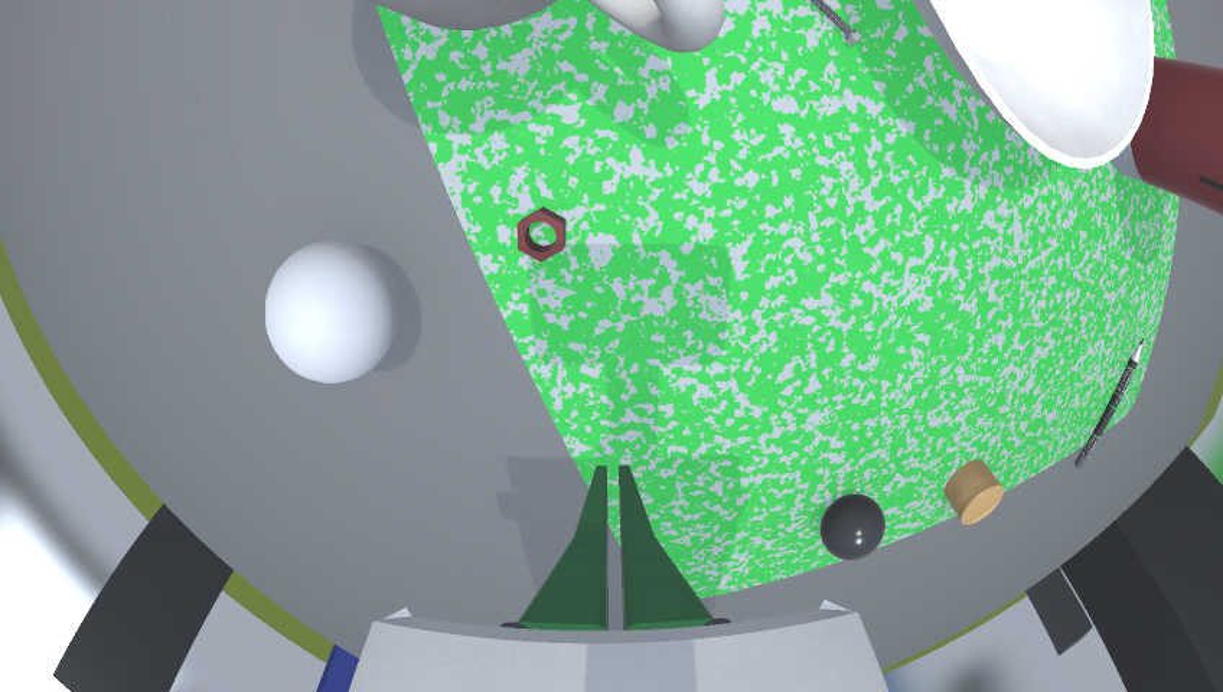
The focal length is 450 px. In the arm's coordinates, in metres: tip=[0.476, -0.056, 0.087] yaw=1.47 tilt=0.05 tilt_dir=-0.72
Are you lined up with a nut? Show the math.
Nut: at (532, 245)
Where the gripper would land: (614, 416)
Offset right in the image ≈ -0.022 m
Offset up in the image ≈ 0.063 m
Image right, in the arm's axes = (cos(yaw), sin(yaw)) = (cos(1.47), sin(1.47)) = (0.101, 0.995)
Image up, in the arm's axes = (-sin(yaw), cos(yaw)) = (-0.995, 0.101)
Move = offset right × image right + offset up × image up = -0.022 × (0.101, 0.995) + 0.063 × (-0.995, 0.101) = (-0.065, -0.016) m
New position = tip + move = (0.476, -0.056) + (-0.065, -0.016) = (0.411, -0.072) m
Length of the move = √((-0.065)² + (-0.016)²) = 0.067 m
Lined up (within 0.02 m)? 0.067 ≥ 0.02, so no
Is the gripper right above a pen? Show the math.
Pen: at (1109, 408)
Where the gripper would land: (614, 416)
Offset right in the image ≈ 0.310 m
Offset up in the image ≈ -0.014 m
Image right, in the arm's axes = (cos(yaw), sin(yaw)) = (cos(1.47), sin(1.47)) = (0.101, 0.995)
Image up, in the arm's axes = (-sin(yaw), cos(yaw)) = (-0.995, 0.101)
Move = offset right × image right + offset up × image up = 0.310 × (0.101, 0.995) + (-0.014) × (-0.995, 0.101) = (0.045, 0.307) m
New position = tip + move = (0.476, -0.056) + (0.045, 0.307) = (0.521, 0.251) m
Length of the move = √(0.045² + 0.307²) = 0.310 m
Lined up (within 0.02 m)? 0.310 ≥ 0.02, so no
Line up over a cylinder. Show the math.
Cylinder: at (974, 492)
Where the gripper would land: (614, 416)
Offset right in the image ≈ 0.172 m
Offset up in the image ≈ -0.042 m
Image right, in the arm's axes = (cos(yaw), sin(yaw)) = (cos(1.47), sin(1.47)) = (0.101, 0.995)
Image up, in the arm's axes = (-sin(yaw), cos(yaw)) = (-0.995, 0.101)
Move = offset right × image right + offset up × image up = 0.172 × (0.101, 0.995) + (-0.042) × (-0.995, 0.101) = (0.059, 0.167) m
New position = tip + move = (0.476, -0.056) + (0.059, 0.167) = (0.535, 0.111) m
Length of the move = √(0.059² + 0.167²) = 0.177 m
Already lined up (within 0.02 m)? 0.177 ≥ 0.02, so no
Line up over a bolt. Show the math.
Bolt: at (838, 22)
Where the gripper would land: (614, 416)
Offset right in the image ≈ 0.063 m
Offset up in the image ≈ 0.132 m
Image right, in the arm's axes = (cos(yaw), sin(yaw)) = (cos(1.47), sin(1.47)) = (0.101, 0.995)
Image up, in the arm's axes = (-sin(yaw), cos(yaw)) = (-0.995, 0.101)
Move = offset right × image right + offset up × image up = 0.063 × (0.101, 0.995) + 0.132 × (-0.995, 0.101) = (-0.125, 0.076) m
New position = tip + move = (0.476, -0.056) + (-0.125, 0.076) = (0.351, 0.020) m
Length of the move = √((-0.125)² + 0.076²) = 0.146 m
Already lined up (within 0.02 m)? 0.146 ≥ 0.02, so no
